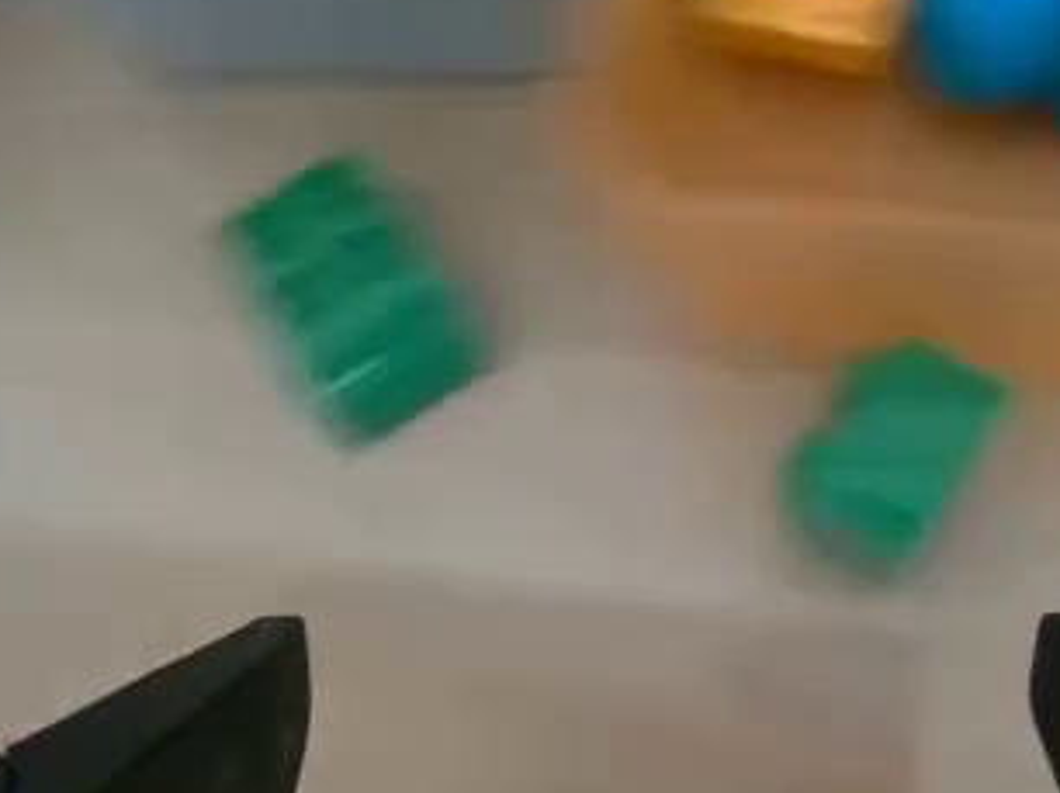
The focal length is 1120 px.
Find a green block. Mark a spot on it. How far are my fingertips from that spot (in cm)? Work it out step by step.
Where the fingertips would meet: at (668, 661), depth ≈ 10.9 cm
Green block: at (358, 299), depth ≈ 21.0 cm
Ahead = object depth − fingertip depth = 21.0 − 10.9 = 10.1 cm
Right of the fingertips ≈ -4.8 cm
Down from the fingertips ≈ -5.1 cm
Straight-line distance = √(ahead² + right² + down²) = √(10.1² + (-4.8)² + (-5.1)²) = 12.3 cm
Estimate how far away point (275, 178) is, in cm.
24.2
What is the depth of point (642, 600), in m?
0.206
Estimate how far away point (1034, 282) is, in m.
0.158
